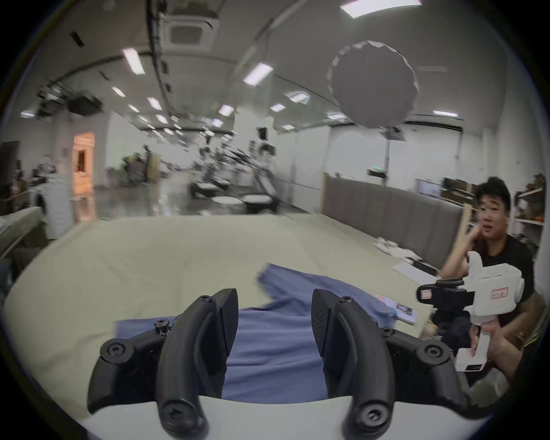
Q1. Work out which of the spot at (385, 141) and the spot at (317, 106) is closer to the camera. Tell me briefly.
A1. That would be the spot at (385, 141).

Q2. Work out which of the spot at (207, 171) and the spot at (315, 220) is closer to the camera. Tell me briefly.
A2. That would be the spot at (315, 220).

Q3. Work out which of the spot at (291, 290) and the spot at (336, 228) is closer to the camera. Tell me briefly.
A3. That would be the spot at (291, 290).

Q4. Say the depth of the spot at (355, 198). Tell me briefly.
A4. Roughly 3.6 feet from the viewpoint.

